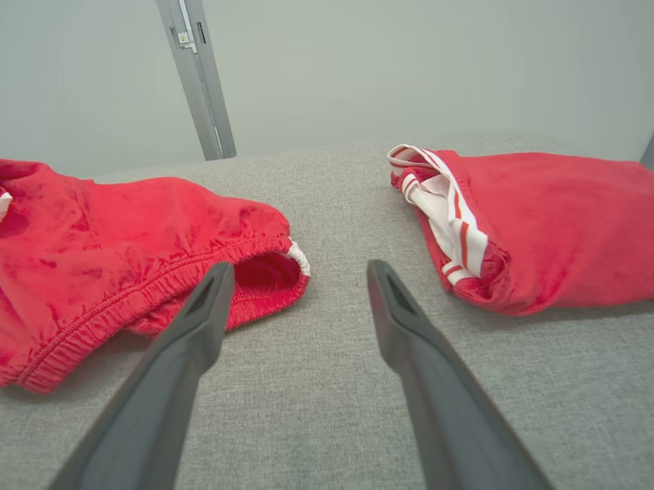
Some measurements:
Using depth, how far is pixel (289, 256) from pixel (87, 24)?
=> 681 mm.
How far is pixel (289, 256) from me, looking through this camera?
=> 205 mm.
Checking: how far is pixel (44, 463) from pixel (539, 269)?
=> 271 mm.
Checking: how far is pixel (539, 269) from my camera right now?
=> 191 mm.
Depth order question: does pixel (3, 118) come after pixel (44, 463) going away from the camera? Return a boolean.
=> True
What distance is pixel (87, 24) from the camera at?
=> 553 mm.
